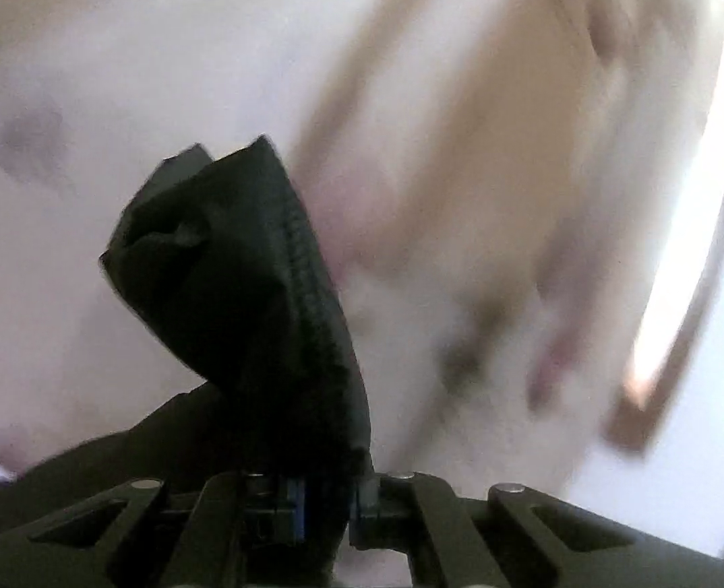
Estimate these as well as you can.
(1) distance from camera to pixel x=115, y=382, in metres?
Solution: Approx. 0.408 metres.
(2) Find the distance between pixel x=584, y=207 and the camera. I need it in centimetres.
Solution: Approx. 43.2 centimetres.
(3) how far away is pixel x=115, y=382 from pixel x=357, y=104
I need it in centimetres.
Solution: Approx. 31.2 centimetres.
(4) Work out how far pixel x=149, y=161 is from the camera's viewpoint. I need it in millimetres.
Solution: Approx. 392 millimetres.
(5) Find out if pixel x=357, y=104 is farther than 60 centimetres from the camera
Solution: No.
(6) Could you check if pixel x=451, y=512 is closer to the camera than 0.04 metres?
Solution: No.
